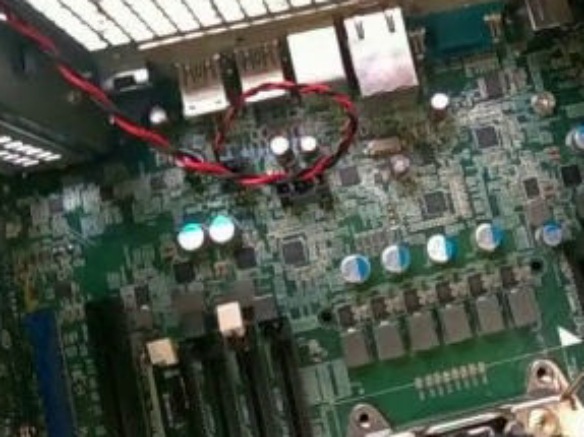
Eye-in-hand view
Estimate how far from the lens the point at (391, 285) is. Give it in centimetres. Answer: 24.8 centimetres.
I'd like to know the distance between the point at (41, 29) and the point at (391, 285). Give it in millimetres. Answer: 121 millimetres.
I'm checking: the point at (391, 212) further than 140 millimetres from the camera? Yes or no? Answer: Yes.
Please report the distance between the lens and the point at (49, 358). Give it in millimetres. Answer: 252 millimetres.
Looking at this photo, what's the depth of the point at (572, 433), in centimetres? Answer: 23.6 centimetres.
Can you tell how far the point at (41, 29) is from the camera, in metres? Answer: 0.203 metres.
